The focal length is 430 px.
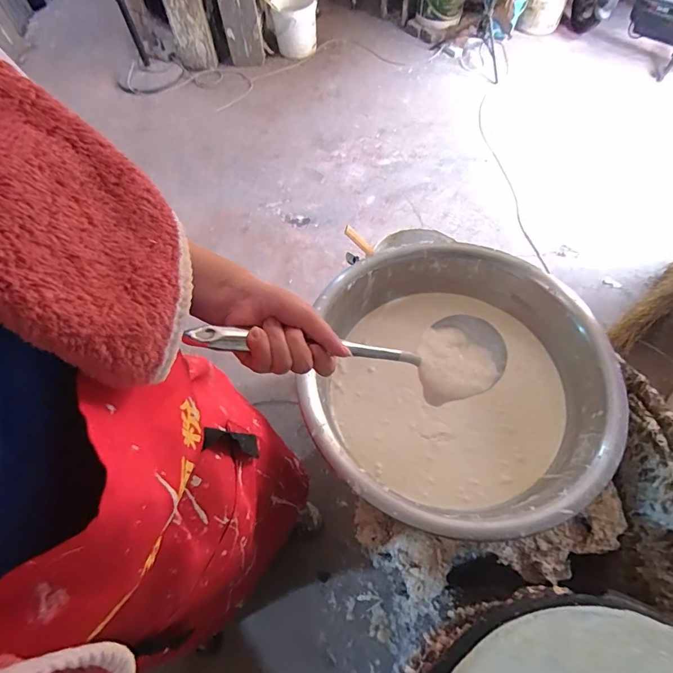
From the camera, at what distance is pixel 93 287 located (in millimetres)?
197

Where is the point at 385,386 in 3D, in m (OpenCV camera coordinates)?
(0.091, 0.093, 0.783)

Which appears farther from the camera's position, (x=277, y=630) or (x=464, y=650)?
(x=277, y=630)

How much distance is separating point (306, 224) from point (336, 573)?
1405 mm

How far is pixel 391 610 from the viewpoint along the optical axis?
1186 mm

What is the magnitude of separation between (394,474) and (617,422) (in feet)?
1.132

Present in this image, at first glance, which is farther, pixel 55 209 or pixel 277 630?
pixel 277 630

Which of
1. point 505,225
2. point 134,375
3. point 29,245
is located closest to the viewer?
point 29,245

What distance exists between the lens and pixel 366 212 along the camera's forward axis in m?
1.946

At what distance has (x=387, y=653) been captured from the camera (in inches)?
44.36

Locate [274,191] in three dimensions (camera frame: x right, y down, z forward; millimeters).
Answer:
(-293, -693, 2028)

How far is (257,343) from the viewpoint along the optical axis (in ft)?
1.183

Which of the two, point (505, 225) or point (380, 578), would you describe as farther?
point (505, 225)

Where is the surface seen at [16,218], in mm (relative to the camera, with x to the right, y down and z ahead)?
(-124, -46, 165)

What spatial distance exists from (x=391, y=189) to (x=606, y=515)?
5.450ft

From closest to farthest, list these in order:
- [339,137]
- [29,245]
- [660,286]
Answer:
[29,245]
[660,286]
[339,137]

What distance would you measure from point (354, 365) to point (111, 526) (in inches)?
24.26

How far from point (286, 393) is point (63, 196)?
136.7 centimetres

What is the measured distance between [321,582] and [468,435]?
77.1 cm

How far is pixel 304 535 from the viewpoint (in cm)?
125.6

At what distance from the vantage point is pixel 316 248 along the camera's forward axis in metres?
1.845

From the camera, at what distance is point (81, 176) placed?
0.656 ft

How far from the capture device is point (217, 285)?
375 mm
